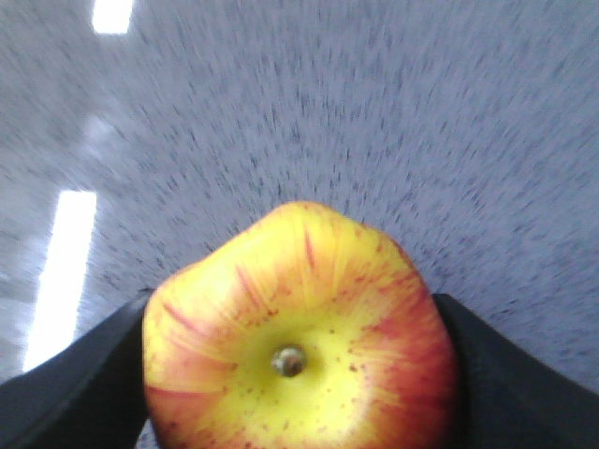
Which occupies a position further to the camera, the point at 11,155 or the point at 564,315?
the point at 11,155

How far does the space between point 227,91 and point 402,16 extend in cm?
11.7

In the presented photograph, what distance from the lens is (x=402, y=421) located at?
3.23 inches

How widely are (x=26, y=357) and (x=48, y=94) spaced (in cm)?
14.5

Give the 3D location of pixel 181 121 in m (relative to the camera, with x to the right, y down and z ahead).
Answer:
(-0.066, -0.050, 0.261)

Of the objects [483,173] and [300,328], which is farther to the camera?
[483,173]

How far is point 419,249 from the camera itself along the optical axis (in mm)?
239

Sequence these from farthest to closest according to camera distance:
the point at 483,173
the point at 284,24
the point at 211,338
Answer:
the point at 284,24 → the point at 483,173 → the point at 211,338

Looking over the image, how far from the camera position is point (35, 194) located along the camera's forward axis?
0.811 ft

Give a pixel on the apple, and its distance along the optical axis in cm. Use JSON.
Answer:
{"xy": [299, 346], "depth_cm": 8.9}

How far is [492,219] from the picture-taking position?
9.60 inches

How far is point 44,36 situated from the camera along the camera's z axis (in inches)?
10.93

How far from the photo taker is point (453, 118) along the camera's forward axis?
0.861ft

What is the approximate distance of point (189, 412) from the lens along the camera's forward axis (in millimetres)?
84

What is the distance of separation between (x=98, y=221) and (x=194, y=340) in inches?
7.10

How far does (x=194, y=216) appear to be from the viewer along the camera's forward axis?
0.244 m

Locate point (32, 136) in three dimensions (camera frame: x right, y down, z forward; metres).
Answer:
(-0.147, -0.041, 0.258)

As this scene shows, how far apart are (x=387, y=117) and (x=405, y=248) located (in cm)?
7.7
